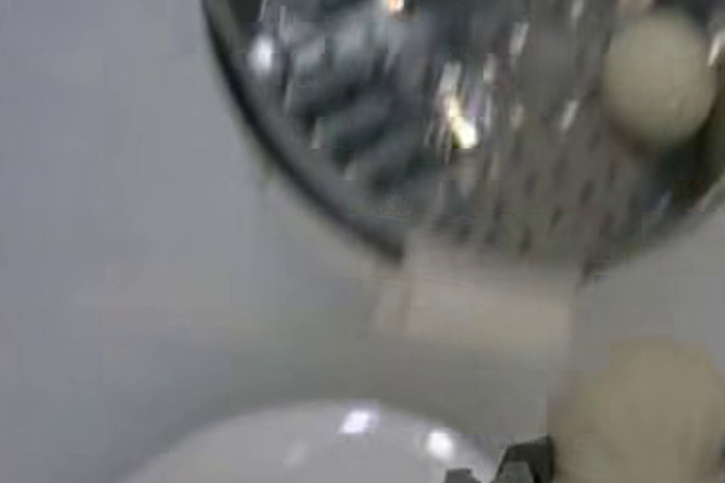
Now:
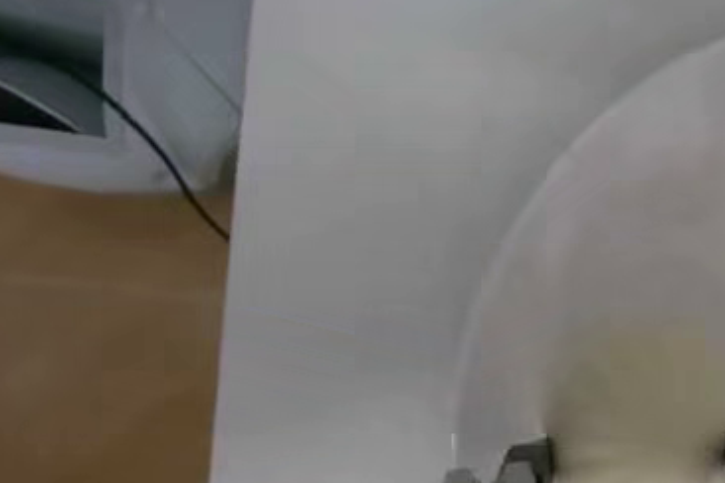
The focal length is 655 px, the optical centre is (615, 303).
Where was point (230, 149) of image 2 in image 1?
out of view
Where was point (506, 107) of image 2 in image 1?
[75, 456]
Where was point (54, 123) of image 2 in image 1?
out of view
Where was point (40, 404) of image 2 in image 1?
out of view
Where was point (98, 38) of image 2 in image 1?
out of view
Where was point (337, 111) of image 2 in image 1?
out of view
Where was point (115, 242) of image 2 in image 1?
out of view
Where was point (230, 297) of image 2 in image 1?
out of view
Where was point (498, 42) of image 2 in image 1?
[72, 416]
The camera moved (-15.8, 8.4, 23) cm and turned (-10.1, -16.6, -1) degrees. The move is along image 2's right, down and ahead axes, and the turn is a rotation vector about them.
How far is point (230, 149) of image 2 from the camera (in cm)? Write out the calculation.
In image 1: out of view, so can't triangulate
Estimated depth: about 73.2 cm
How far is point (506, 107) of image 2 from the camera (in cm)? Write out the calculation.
In image 1: (75, 456)
Lens distortion: too large to triangulate
Estimated depth: about 24.2 cm
